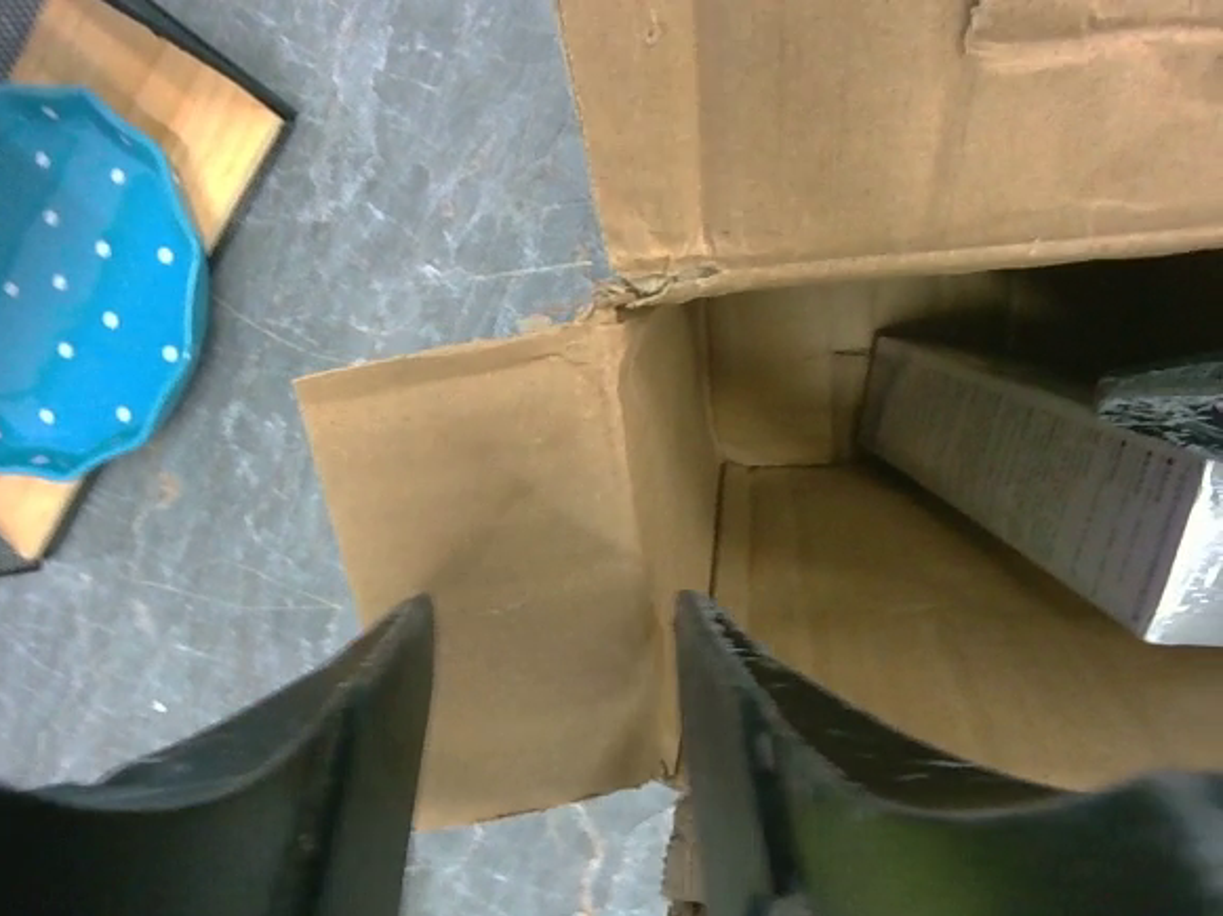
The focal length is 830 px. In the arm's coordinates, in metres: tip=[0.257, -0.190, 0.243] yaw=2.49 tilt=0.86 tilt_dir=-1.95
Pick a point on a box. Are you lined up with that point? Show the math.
Box: pixel (1112, 506)
Going straight down, the gripper lands at: (559, 607)
Error right in the picture ≈ 0.111 m
Error up in the picture ≈ 0.016 m
Picture right, in the arm's axes = (cos(yaw), sin(yaw)) = (cos(2.49), sin(2.49)) = (-0.795, 0.606)
Picture up, in the arm's axes = (-sin(yaw), cos(yaw)) = (-0.606, -0.795)
Move = error right × picture right + error up × picture up = 0.111 × (-0.795, 0.606) + 0.016 × (-0.606, -0.795) = (-0.098, 0.055) m
New position = tip + move = (0.257, -0.190) + (-0.098, 0.055) = (0.159, -0.135) m
Length of the move = √((-0.098)² + 0.055²) = 0.112 m
Lined up (within 0.02 m)? 0.112 ≥ 0.02, so no
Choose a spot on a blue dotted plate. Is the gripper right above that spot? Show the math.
Blue dotted plate: pixel (51, 268)
Going straight down, the gripper lands at: (559, 607)
Error right in the picture ≈ -0.339 m
Error up in the picture ≈ 0.128 m
Picture right, in the arm's axes = (cos(yaw), sin(yaw)) = (cos(2.49), sin(2.49)) = (-0.795, 0.606)
Picture up, in the arm's axes = (-sin(yaw), cos(yaw)) = (-0.606, -0.795)
Move = error right × picture right + error up × picture up = -0.339 × (-0.795, 0.606) + 0.128 × (-0.606, -0.795) = (0.192, -0.307) m
New position = tip + move = (0.257, -0.190) + (0.192, -0.307) = (0.449, -0.497) m
Length of the move = √(0.192² + (-0.307)²) = 0.362 m
Lined up (within 0.02 m)? 0.362 ≥ 0.02, so no
